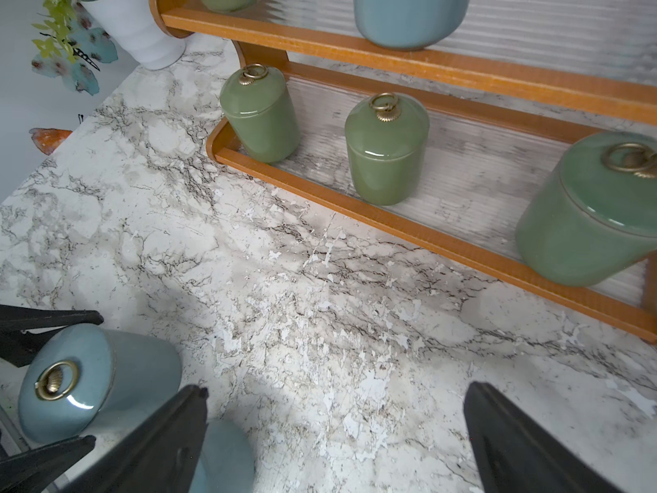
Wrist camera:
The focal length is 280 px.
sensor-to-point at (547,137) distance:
301 mm
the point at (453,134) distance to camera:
332 mm
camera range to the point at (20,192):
444 mm
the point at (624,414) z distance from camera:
209 mm
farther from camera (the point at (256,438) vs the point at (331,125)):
The point at (331,125)
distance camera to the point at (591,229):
177 mm
